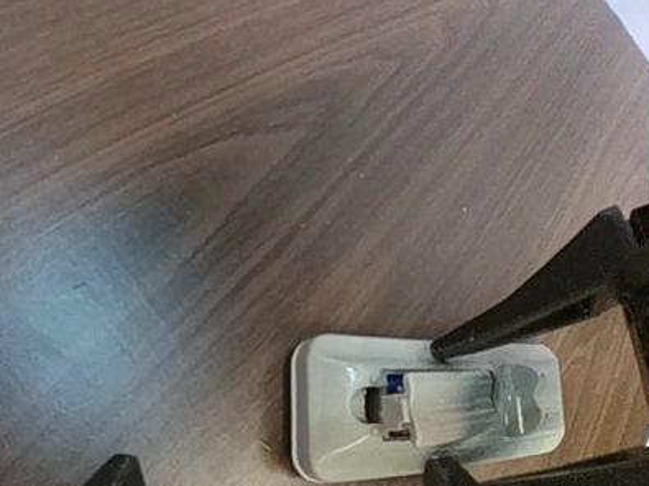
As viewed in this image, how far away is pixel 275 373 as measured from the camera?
0.183m

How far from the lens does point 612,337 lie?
0.298 meters

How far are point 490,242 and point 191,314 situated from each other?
154 mm

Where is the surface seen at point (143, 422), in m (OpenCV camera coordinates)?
(-0.053, 0.055, 0.154)

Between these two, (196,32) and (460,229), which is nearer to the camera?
(196,32)

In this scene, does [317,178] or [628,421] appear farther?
[628,421]

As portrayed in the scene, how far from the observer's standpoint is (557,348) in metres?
0.267

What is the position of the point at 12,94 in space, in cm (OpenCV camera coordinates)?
(-10.6, -4.9, 16.2)

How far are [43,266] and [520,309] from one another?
0.148 meters

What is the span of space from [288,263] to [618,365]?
0.221m

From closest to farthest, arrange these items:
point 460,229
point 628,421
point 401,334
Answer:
point 401,334, point 460,229, point 628,421

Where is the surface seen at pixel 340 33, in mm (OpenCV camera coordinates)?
(9, -102, 257)

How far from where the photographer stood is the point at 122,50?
7.48 inches

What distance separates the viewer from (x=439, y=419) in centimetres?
18.3

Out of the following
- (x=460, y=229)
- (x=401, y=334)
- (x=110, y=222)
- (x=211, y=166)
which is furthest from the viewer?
(x=460, y=229)

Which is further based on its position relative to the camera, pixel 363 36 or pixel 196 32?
pixel 363 36

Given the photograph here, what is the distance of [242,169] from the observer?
0.201m

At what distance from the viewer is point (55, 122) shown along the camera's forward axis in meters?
0.168

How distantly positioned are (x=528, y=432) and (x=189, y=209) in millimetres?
158

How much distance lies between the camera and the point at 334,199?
0.220 metres

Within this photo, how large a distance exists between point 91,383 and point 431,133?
7.59 inches

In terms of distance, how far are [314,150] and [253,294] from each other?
0.068 m

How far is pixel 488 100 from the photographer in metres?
0.304
